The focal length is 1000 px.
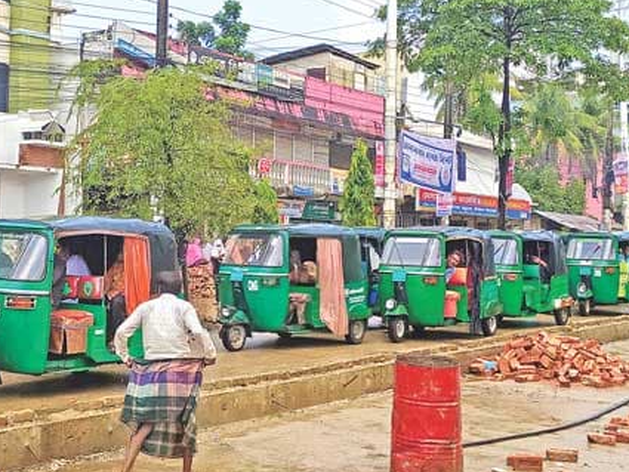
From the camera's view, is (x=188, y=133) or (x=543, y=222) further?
(x=543, y=222)

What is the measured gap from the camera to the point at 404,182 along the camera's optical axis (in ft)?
104

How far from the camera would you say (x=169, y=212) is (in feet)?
64.0

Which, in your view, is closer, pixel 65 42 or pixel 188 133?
pixel 188 133

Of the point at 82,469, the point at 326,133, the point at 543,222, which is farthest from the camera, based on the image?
the point at 543,222

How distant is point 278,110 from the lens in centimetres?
3230

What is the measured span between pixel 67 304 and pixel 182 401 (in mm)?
4080

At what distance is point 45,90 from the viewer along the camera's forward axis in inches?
1068

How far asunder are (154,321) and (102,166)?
42.3 feet

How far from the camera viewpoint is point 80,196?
22938 mm

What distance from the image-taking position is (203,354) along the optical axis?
7.03 m

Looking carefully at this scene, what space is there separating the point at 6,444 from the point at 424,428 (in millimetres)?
3228

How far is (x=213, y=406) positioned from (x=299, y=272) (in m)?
6.34

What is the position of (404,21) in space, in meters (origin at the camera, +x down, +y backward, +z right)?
(-6.26, -29.92, 2.60)

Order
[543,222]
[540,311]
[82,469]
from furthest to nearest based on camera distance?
[543,222]
[540,311]
[82,469]

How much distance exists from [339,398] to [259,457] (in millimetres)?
3634

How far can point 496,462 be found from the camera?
866 centimetres

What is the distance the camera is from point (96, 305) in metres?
10.8

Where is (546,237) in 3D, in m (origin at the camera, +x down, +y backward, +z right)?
(0.05, -20.96, 4.75)

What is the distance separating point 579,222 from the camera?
4470cm

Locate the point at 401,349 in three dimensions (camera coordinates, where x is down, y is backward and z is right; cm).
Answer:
(182, -1596, 138)

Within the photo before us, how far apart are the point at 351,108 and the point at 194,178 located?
57.9 feet

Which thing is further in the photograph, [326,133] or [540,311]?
[326,133]
